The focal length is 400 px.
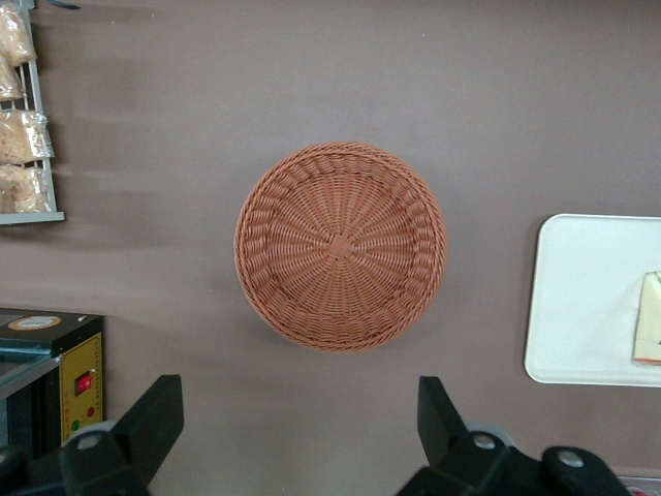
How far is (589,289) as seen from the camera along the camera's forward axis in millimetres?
612

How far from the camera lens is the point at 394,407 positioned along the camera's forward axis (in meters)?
0.646

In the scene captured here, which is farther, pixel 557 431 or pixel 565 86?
pixel 557 431

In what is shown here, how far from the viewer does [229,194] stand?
60.0cm

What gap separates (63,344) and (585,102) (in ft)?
2.641

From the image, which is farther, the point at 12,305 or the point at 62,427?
the point at 12,305

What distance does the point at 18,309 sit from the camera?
625mm

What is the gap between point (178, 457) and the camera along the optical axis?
0.664 meters

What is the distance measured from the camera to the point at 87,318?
60.6cm

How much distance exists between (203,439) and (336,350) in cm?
28.7

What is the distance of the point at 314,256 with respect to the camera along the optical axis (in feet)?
1.969

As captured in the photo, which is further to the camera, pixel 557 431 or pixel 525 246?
pixel 557 431

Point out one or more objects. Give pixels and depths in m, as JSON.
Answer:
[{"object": "tray", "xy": [584, 300], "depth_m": 0.615}]

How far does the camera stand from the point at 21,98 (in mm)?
571

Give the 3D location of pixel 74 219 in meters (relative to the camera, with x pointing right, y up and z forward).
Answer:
(-0.395, 0.052, 0.608)

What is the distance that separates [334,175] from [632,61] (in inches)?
17.78

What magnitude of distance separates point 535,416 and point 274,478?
0.442 m

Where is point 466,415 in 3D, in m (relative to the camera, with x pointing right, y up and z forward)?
(0.215, -0.263, 0.646)
